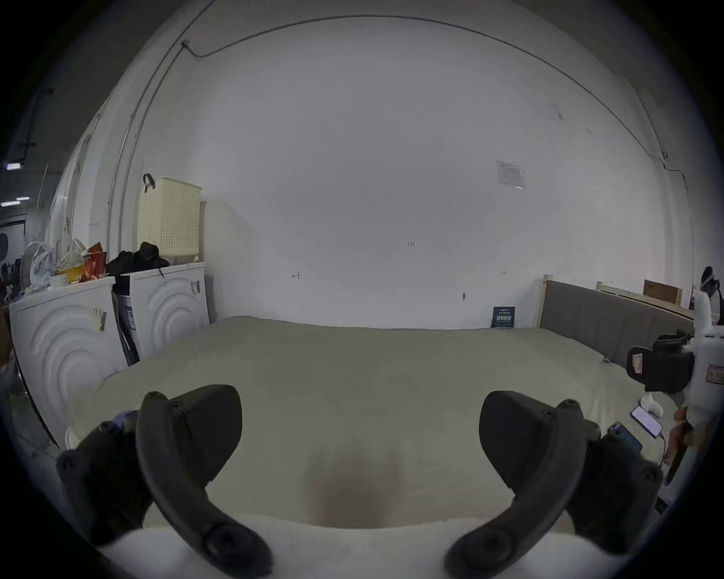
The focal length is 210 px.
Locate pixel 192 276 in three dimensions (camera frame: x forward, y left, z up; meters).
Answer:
(0.965, 0.962, 0.082)

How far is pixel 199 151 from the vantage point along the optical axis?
1.06 metres

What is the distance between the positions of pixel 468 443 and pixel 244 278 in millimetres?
1348

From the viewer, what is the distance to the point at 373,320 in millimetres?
1193

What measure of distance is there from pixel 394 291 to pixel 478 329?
21.31 inches

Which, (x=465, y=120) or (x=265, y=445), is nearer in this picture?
(x=265, y=445)

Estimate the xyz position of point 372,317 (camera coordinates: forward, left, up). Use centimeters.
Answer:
(119.0, -5.8, -15.0)

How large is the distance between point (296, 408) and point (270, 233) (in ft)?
3.25

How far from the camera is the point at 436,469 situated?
303mm

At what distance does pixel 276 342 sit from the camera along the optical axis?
2.880ft

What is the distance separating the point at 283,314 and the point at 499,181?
1558 millimetres

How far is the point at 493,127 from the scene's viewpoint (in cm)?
95.4

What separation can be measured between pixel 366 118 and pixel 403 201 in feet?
1.90

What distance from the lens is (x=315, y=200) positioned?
3.624 feet

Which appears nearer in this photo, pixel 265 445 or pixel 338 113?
pixel 265 445

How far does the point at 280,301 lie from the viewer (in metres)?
1.20

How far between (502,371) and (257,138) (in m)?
1.79

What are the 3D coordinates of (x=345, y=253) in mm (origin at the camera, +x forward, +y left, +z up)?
(1145, 93, 201)

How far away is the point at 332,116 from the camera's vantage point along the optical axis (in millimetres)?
1006

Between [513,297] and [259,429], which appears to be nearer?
[259,429]

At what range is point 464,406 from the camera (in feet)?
1.59
